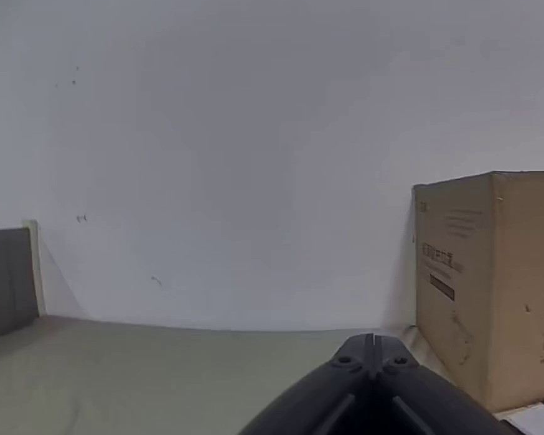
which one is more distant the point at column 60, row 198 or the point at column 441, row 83 The point at column 60, row 198.
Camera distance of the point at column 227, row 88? 1.22 metres.
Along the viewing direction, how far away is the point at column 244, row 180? 1.22 metres.
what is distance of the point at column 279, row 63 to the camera 1.19 metres.
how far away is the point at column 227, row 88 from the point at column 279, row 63 0.20 metres.
